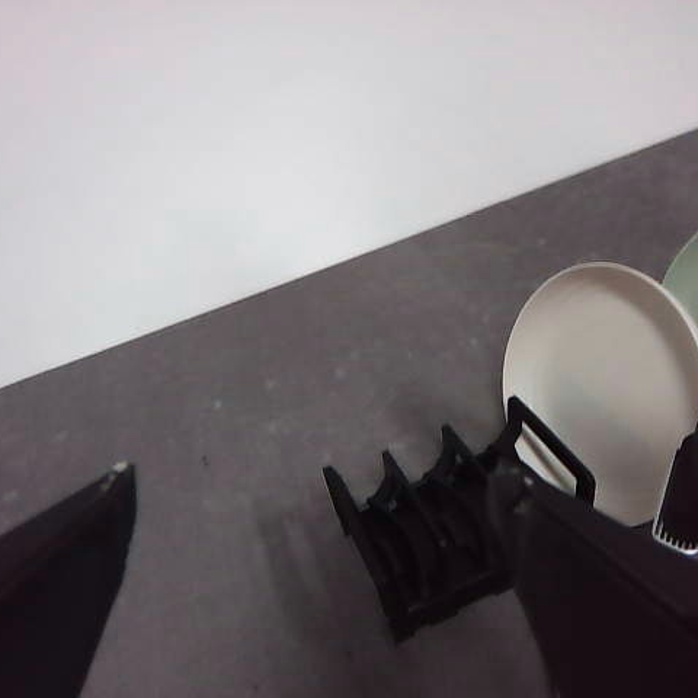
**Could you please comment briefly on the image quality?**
Slightly soft and grainy, with dim foreground

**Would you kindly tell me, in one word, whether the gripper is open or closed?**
Open

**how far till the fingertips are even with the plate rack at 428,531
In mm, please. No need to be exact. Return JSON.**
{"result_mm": 332}

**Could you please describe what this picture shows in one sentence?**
A wrist-camera view shows dark gripper fingers over a grey surface with a black slotted rack, a cream-white plate and part of a pale green item at the right edge, with a plain white area behind.

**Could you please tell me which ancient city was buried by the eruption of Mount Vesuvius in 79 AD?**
Pompeii (along with Herculaneum)

